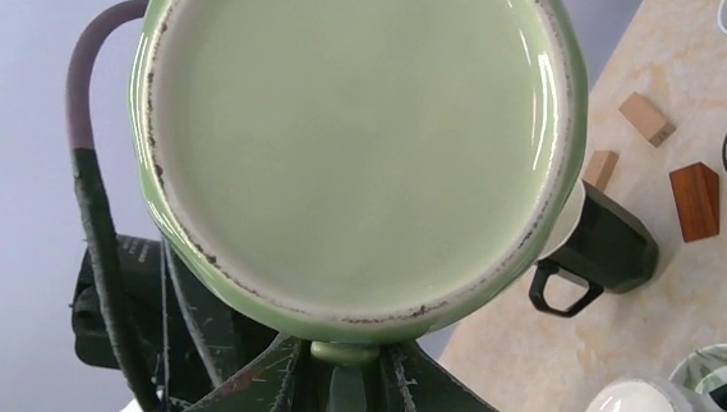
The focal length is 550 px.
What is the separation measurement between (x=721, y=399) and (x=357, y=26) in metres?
0.336

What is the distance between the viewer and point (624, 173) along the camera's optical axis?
57.5 centimetres

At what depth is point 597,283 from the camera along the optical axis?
47.6 cm

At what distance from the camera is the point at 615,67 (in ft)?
2.193

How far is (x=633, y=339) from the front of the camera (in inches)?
18.57

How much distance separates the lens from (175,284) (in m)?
0.196

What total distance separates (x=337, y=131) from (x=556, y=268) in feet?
1.356

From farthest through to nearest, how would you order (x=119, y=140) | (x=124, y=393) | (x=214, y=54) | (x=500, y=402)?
1. (x=124, y=393)
2. (x=119, y=140)
3. (x=500, y=402)
4. (x=214, y=54)

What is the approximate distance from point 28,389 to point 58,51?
39.2 centimetres

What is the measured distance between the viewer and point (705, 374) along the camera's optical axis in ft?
1.303

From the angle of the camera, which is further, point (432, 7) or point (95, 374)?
point (95, 374)

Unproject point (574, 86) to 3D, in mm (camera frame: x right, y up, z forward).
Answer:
(35, 20, 92)

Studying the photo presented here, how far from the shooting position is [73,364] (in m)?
0.648

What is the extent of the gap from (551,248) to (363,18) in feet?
1.307

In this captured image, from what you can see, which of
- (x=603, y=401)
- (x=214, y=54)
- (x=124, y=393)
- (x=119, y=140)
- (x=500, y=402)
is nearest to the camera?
(x=214, y=54)

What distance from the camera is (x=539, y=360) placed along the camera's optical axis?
55.5 cm

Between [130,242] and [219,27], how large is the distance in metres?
0.232

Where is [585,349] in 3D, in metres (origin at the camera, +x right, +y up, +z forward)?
(0.210, -0.136, 0.511)

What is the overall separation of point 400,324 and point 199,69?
5.3 centimetres

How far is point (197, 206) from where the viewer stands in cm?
9.0

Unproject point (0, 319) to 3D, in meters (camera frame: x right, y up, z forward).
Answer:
(-0.415, -0.129, 0.621)

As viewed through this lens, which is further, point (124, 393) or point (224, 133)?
point (124, 393)

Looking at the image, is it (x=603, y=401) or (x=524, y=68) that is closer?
(x=524, y=68)
